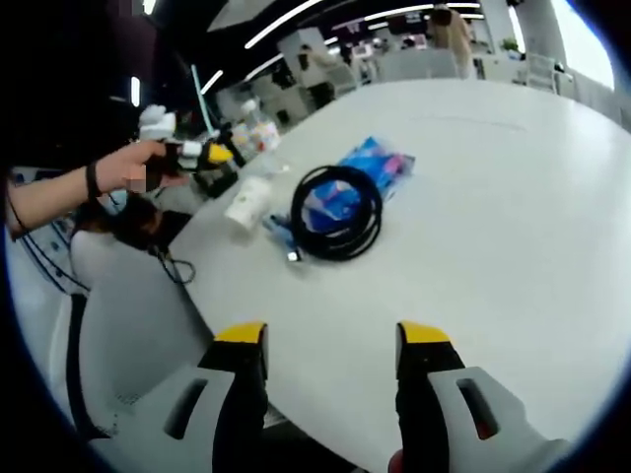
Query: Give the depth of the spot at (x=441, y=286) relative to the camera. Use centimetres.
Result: 15.7 cm
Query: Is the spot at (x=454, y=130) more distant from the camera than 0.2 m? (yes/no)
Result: yes
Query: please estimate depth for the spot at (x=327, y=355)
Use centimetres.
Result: 15.5 cm
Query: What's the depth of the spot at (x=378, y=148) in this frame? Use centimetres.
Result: 27.5 cm
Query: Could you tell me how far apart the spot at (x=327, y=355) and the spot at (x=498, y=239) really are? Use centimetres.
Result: 19.6 cm
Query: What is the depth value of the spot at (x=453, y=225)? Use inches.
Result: 7.6 in
